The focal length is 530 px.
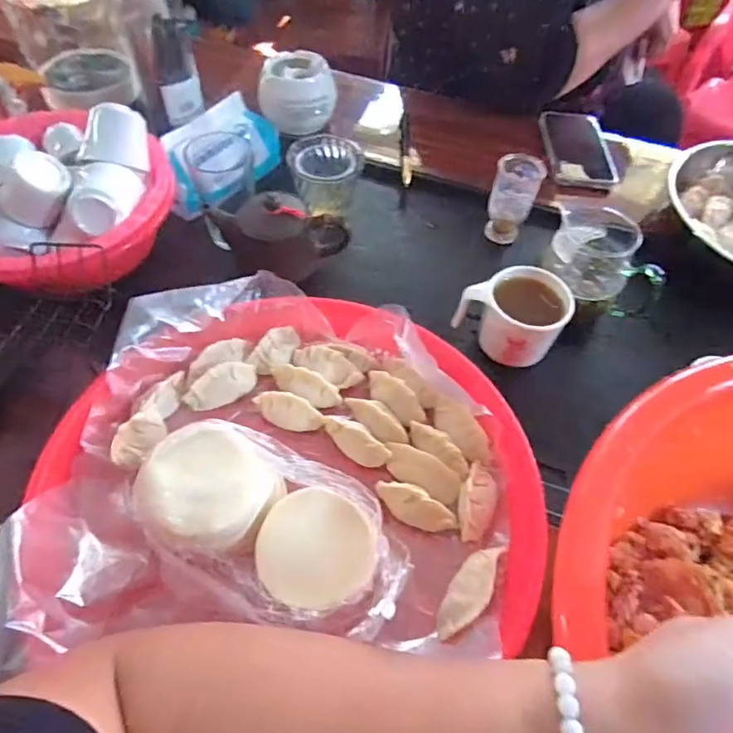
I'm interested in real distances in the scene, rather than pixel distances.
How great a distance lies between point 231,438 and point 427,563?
0.17 metres

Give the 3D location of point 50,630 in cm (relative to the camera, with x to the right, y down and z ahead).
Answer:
(-19.2, 16.0, 32.2)

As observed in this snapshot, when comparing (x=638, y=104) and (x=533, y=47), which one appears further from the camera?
(x=638, y=104)

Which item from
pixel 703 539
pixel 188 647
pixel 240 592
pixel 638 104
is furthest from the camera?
pixel 638 104

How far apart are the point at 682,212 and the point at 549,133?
0.718ft

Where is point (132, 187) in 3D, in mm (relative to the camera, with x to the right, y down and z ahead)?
(-231, -176, 523)

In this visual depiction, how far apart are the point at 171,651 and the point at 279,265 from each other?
1.354 feet

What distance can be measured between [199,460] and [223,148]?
42.4 cm

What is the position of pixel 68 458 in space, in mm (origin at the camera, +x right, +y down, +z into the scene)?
(-221, 69, 393)

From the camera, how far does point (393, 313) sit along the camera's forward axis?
0.46 metres

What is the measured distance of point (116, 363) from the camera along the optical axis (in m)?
0.43

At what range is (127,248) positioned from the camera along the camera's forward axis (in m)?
0.50

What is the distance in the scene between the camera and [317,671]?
8.79 inches

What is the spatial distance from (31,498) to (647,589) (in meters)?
0.42

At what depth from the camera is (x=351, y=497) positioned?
0.37m

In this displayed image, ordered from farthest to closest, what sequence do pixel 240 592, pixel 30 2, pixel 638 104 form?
pixel 638 104 > pixel 30 2 > pixel 240 592

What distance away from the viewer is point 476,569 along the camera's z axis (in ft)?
1.23

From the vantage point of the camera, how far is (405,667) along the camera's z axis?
0.22 m

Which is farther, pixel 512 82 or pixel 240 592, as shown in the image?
pixel 512 82

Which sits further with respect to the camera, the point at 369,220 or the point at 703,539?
the point at 369,220

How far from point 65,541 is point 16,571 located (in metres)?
0.04

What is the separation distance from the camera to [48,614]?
1.076ft

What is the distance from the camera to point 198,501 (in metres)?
0.33
